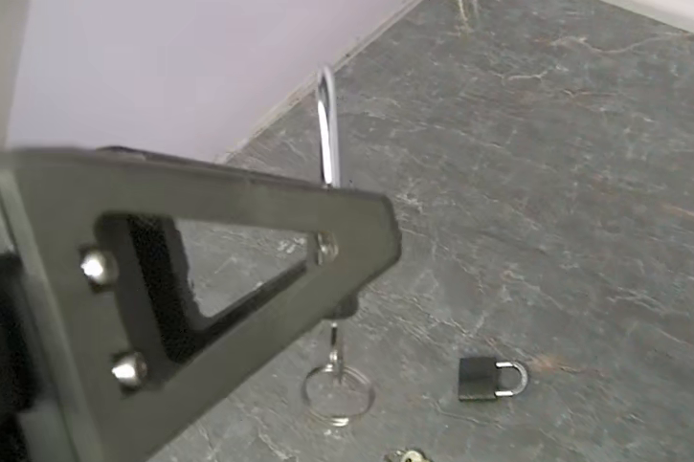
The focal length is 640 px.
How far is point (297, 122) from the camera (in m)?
0.720
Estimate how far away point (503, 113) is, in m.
0.648
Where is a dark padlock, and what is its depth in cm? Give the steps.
Pixel: (482, 368)
Edge pixels: (458, 379), (527, 379)
Apparent size = 527 - 458 = 69 px
True size ~ 5.3 cm
Depth = focal length * true size / apparent size = 640 * 5.3 / 69 = 49.2 cm
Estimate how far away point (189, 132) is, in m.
0.705
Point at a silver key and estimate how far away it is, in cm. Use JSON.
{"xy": [406, 460], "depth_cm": 46.7}
